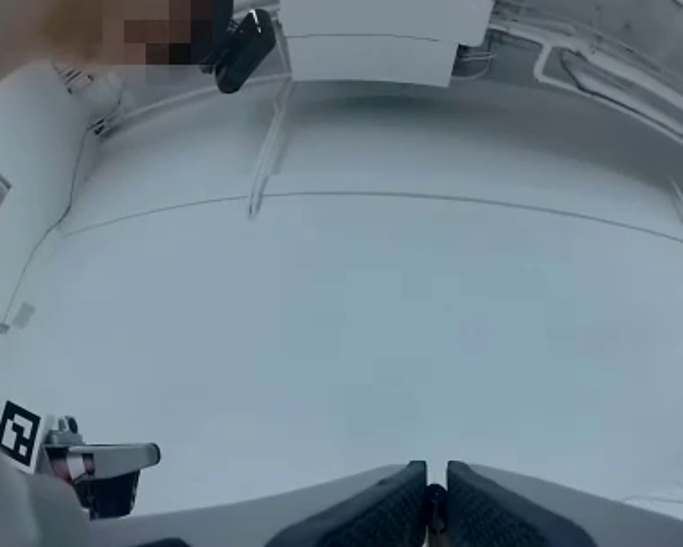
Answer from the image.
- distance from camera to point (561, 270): 88.8 cm
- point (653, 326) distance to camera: 66.6 cm
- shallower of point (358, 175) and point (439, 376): Point (439, 376)
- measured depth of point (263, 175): 136.8 cm
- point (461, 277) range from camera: 95.3 cm
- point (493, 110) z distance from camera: 152.8 cm
